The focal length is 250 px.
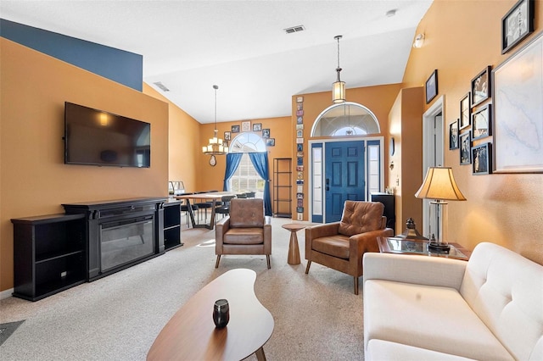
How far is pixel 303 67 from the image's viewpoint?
17.7 ft

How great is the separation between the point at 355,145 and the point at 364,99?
3.69 ft

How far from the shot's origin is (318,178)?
638 cm

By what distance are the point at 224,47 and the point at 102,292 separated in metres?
3.86

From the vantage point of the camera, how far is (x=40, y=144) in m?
2.65

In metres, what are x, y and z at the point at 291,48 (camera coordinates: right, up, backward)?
(0.37, 2.47, -4.65)

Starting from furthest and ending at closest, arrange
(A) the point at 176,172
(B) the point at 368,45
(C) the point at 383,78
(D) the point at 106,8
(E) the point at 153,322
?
1. (A) the point at 176,172
2. (C) the point at 383,78
3. (B) the point at 368,45
4. (D) the point at 106,8
5. (E) the point at 153,322

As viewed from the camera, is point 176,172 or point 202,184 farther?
point 202,184

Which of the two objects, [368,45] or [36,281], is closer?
[36,281]

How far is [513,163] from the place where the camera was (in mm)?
1559

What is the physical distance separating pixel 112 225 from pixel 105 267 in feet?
1.60

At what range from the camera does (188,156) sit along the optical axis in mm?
8266

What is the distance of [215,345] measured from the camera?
1174 millimetres

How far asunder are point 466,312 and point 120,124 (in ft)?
13.3

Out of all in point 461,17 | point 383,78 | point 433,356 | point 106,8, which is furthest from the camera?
point 383,78

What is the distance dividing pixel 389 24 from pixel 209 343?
16.0 ft

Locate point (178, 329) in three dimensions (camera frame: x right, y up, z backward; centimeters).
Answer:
(-49, -79, -131)

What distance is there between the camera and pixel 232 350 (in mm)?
1144

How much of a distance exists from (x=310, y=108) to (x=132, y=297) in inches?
217

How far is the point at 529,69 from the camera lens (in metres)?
1.40

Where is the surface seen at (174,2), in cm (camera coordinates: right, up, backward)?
(-114, 208, -291)

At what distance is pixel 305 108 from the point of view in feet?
21.1

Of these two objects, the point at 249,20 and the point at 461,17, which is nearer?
the point at 461,17
